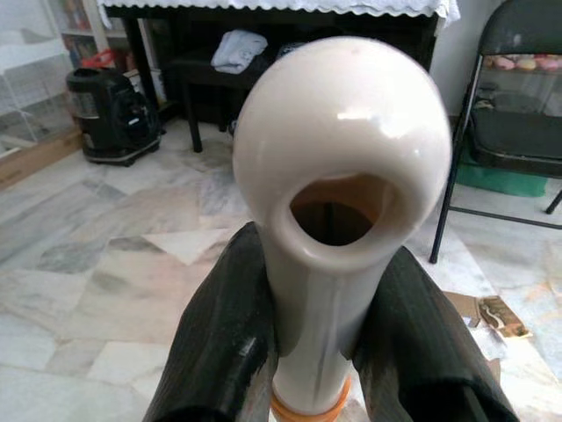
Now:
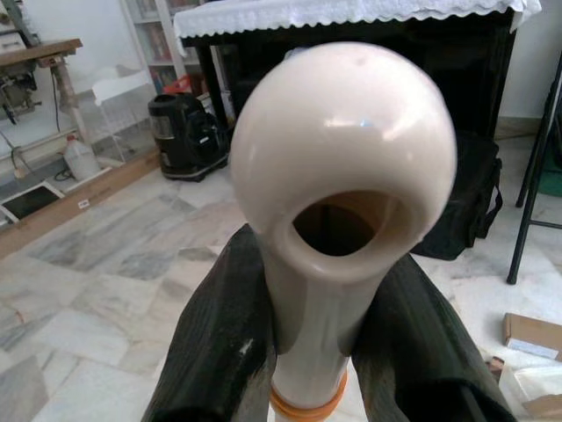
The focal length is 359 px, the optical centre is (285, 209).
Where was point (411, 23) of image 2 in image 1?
[347, 16]
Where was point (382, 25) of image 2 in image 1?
[320, 15]
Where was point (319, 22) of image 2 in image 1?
[259, 5]
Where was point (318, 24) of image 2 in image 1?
[258, 7]
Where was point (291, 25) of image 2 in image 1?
[231, 6]
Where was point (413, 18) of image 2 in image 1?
[350, 11]
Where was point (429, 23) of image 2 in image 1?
[363, 18]
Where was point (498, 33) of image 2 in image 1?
[424, 35]
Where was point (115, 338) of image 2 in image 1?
[39, 339]
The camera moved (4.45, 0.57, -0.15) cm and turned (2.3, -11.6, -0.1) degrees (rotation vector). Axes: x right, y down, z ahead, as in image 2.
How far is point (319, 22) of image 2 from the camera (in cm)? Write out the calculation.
Match in image 1: (259, 5)
Lens distortion: small
Without the rotation = (259, 5) rotated by (-2.3, 11.6, 0.1) degrees = (332, 23)
Shift in x = 332 - 319 = 13 px
Pixels from centre = 332 - 285 = 47 px
Depth = (focal length * move right - pixels from centre * move ahead) / shift = (359 * 4.45 - 47 * (-0.15)) / 13 = (1597.55 - (-7.05)) / 13 = 1604.6 / 13 = 123.4 cm
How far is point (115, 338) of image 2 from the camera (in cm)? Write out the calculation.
Match in image 1: (39, 339)
Lens distortion: small
Without the rotation = (39, 339) rotated by (-2.3, 11.6, 0.1) degrees = (131, 340)
Shift in x = 131 - 115 = 16 px
Pixels from centre = 131 - 285 = -154 px
Depth = (focal length * move right - pixels from centre * move ahead) / shift = (359 * 4.45 - (-154) * (-0.15)) / 16 = (1597.55 - 23.1) / 16 = 1574.45 / 16 = 98.4 cm
